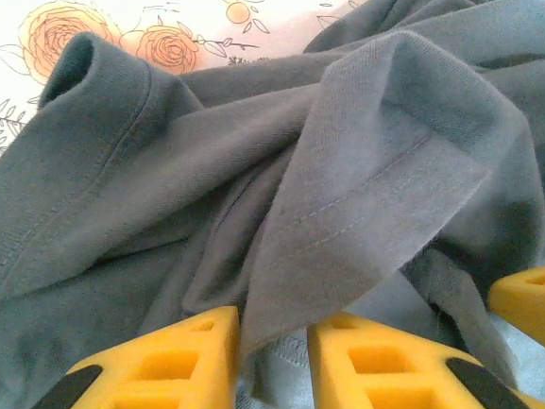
Counting only the direction the gripper points, the cloth at (266, 187) is ahead of the jaw tips by 3.3 centimeters.
To be in line with the cloth at (266, 187), the fingertips should slide 0.2 centimeters left.
The up/down offset of the cloth at (266, 187) from the tool axis, in the end effector's frame, is 2.2 centimeters up.
